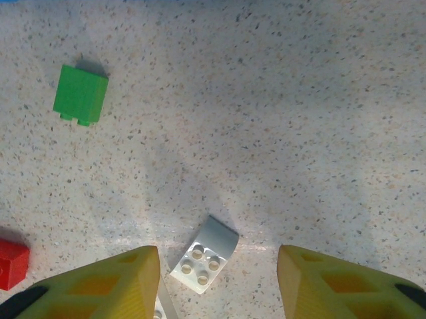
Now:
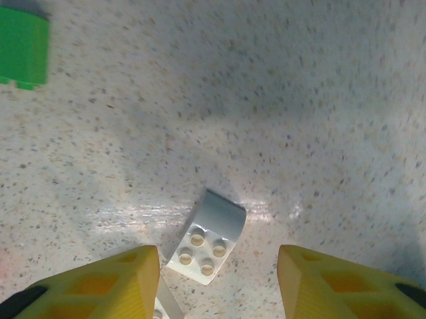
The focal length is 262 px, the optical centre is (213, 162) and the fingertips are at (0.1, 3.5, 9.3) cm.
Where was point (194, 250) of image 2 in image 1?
[194, 263]
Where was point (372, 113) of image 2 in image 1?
[344, 169]
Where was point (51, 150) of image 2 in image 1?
[93, 171]
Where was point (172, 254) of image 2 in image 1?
[175, 264]
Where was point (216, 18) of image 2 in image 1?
[229, 88]
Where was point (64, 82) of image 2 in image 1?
[111, 122]
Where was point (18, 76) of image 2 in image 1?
[79, 115]
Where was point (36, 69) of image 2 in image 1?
[92, 111]
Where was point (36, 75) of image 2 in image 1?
[92, 115]
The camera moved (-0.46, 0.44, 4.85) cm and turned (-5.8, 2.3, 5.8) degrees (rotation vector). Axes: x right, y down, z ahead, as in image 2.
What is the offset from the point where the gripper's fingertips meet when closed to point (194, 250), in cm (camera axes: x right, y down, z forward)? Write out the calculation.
Match in image 1: (194, 263)
Lens distortion: small
With the camera's turn undone = (194, 263) rotated by (5.8, -2.3, -5.8) degrees = (193, 236)
Disparity in y = 236 - 250 = -14 px
Pixels from centre = 236 - 162 = 74 px
Depth = (focal length * move down - pixels from centre * move ahead) / disparity = (262 * 0.44 - 74 * 4.85) / (-14) = (115.28 - 358.9) / (-14) = -243.62 / (-14) = 17.4 cm
Right of the camera = (x - centre x) * depth / focal length = (194 - 213) * 17.4 / 262 = -1.3 cm
Down from the camera = (y - centre y) * depth / focal length = (250 - 162) * 17.4 / 262 = 5.8 cm
From the fingertips = (right, down, depth) - fingertips = (-1.3, 5.8, 17.4) - (0.1, 3.5, 9.3) = (-1.4, 2.3, 8.1) cm
Is that point where the fingertips would close? no
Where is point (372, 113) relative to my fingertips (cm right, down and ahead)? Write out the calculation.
Match in image 1: (344, 169)
Lens distortion: small
With the camera's turn undone = (344, 169) rotated by (5.8, -2.3, -5.8) degrees = (330, 130)
Disparity in x = 330 - 372 = -42 px
Pixels from centre = 330 - 213 = 117 px
Depth = (focal length * move right - pixels from centre * move ahead) / disparity = (262 * (-0.46) - 117 * 4.85) / (-42) = (-120.52 - 567.45) / (-42) = -687.97 / (-42) = 16.4 cm
Right of the camera: about 10.1 cm
Down from the camera: about -3.1 cm
From the fingertips = (right, down, depth) - fingertips = (10.1, -3.1, 16.4) - (0.1, 3.5, 9.3) = (10.0, -6.6, 7.1) cm
Is that point where the fingertips would close? no
